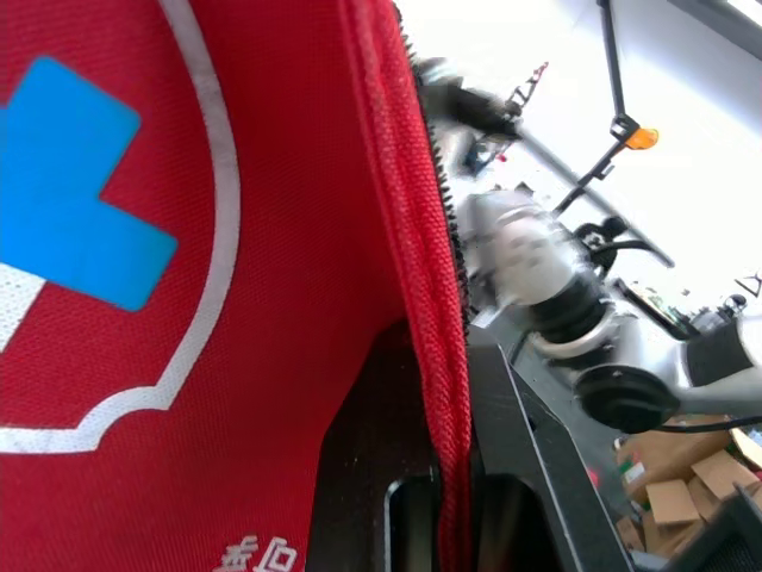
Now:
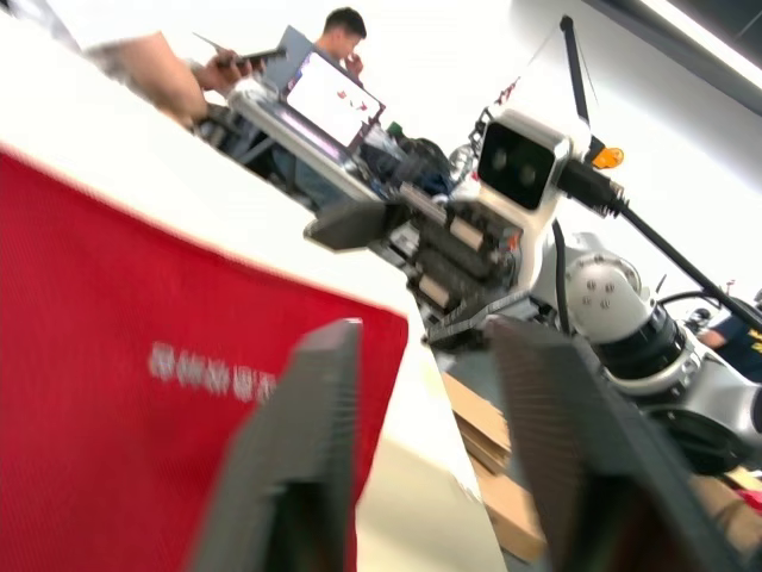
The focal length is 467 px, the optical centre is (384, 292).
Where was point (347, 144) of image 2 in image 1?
hidden
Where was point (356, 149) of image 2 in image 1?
hidden
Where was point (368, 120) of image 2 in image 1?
hidden
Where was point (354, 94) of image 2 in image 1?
hidden
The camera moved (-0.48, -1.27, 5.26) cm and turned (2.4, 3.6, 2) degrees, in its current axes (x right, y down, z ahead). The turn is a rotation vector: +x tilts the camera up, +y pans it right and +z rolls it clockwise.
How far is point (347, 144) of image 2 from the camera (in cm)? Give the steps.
Same point in image 1: hidden, so can't triangulate
Depth by eye ≈ 142.8 cm
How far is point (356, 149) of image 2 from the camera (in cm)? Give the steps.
Same point in image 1: hidden, so can't triangulate
Depth by eye ≈ 143.2 cm
